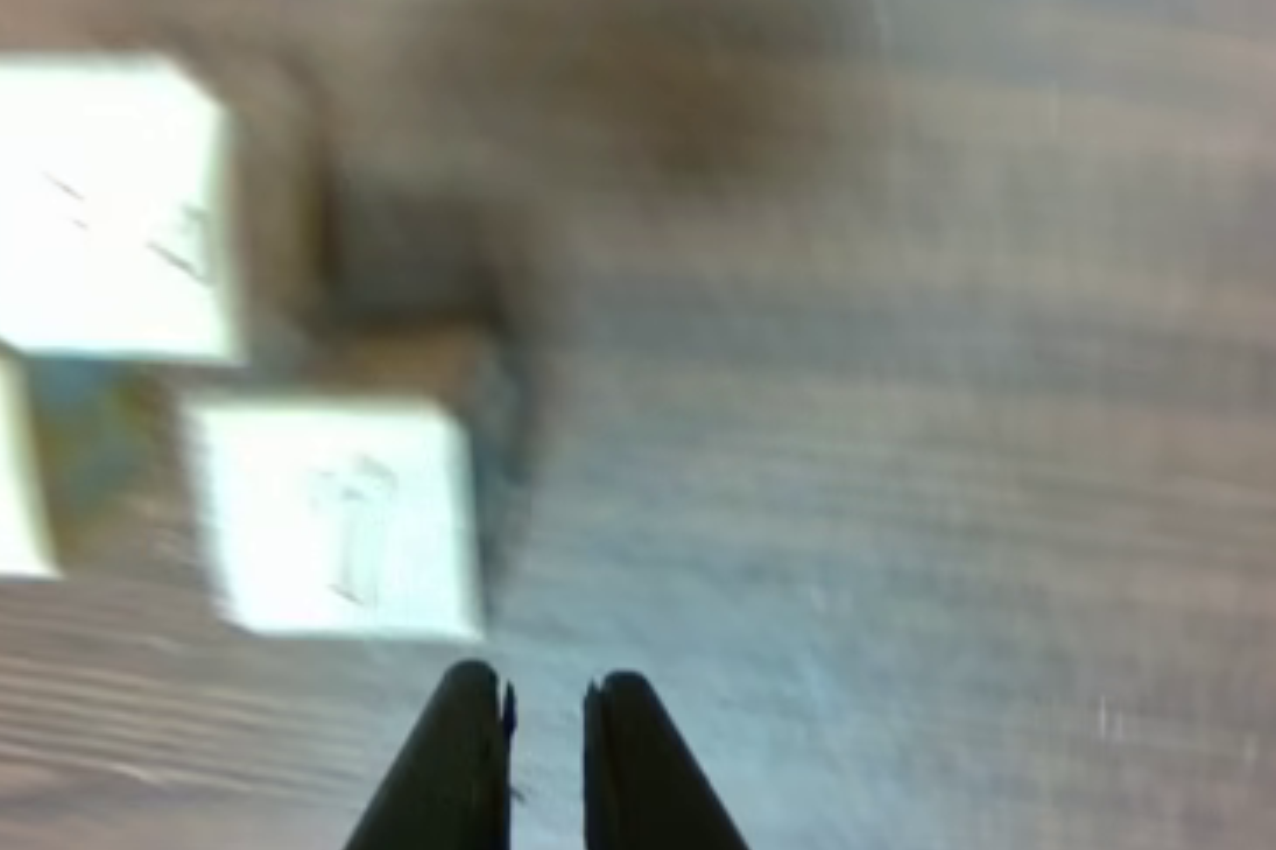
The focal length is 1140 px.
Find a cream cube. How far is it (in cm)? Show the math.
Location: (134, 194)
Opposite edges: (124, 57), (124, 358)
Apparent span = 358 - 57 = 301 px
Real span ≈ 3.1 cm
Distance = focal length · real span / apparent span = 1140 · 3.1 / 301 = 11.7 cm
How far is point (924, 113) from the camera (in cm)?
13.1
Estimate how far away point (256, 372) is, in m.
0.149
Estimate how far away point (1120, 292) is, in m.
0.134
